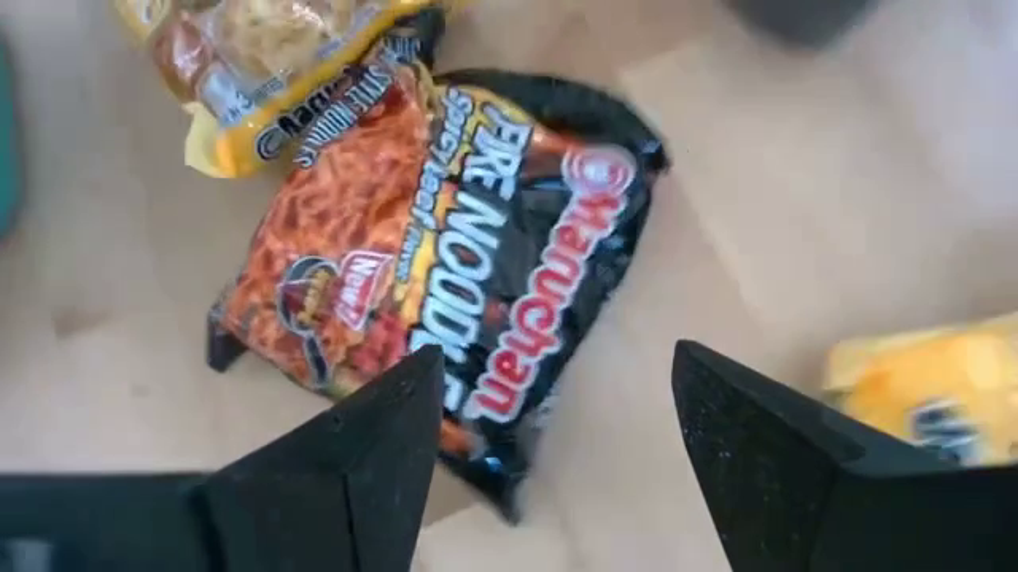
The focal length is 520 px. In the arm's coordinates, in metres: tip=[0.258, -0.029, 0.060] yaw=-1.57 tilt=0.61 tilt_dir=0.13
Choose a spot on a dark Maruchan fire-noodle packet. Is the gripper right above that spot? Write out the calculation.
Dark Maruchan fire-noodle packet: pixel (462, 272)
Where the gripper would land: (557, 387)
Gap right in the image ≈ -0.028 m
Gap up in the image ≈ 0.034 m
Image right, in the arm's axes = (cos(yaw), sin(yaw)) = (cos(-1.57), sin(-1.57)) = (0.001, -1.000)
Image up, in the arm's axes = (-sin(yaw), cos(yaw)) = (1.000, 0.001)
Move = gap right × image right + gap up × image up = -0.028 × (0.001, -1.000) + 0.034 × (1.000, 0.001) = (0.034, 0.028) m
Target = tip + move = (0.258, -0.029) + (0.034, 0.028) = (0.292, -0.001) m
Length of the move = √(0.034² + 0.028²) = 0.044 m
Lined up (within 0.02 m)? 0.044 ≥ 0.02, so no
